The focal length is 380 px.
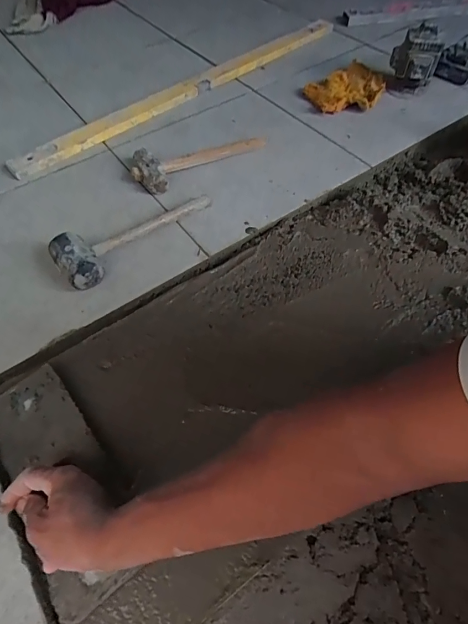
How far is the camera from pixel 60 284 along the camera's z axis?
0.632 meters

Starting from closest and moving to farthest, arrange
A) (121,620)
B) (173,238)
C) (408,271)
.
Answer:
(121,620), (408,271), (173,238)

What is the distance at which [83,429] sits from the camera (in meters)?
0.478

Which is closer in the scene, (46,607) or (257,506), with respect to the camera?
(257,506)

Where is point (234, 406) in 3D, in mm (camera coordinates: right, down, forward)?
(1, 125, 502)

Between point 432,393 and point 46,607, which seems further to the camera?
point 46,607

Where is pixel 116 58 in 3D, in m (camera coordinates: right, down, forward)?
(-0.311, -0.669, 0.999)

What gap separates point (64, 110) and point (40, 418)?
0.821 m

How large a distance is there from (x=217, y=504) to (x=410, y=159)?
803 millimetres

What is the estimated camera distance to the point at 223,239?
68.2cm

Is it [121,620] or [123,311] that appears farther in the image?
[123,311]

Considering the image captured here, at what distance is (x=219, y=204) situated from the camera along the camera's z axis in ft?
2.366

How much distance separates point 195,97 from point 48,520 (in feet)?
3.033

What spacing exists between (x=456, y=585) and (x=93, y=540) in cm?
41.3

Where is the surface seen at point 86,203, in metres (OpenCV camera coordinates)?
(-0.292, -0.214, 0.749)

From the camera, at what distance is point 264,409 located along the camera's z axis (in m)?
0.496

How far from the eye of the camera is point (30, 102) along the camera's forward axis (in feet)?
3.308

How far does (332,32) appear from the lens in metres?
1.017

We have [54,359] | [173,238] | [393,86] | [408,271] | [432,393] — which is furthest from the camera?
[393,86]

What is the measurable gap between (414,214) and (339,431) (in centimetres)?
53.8

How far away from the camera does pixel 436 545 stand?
45.3 centimetres

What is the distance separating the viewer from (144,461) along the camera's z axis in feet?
1.529

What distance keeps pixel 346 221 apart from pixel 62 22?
1259 mm
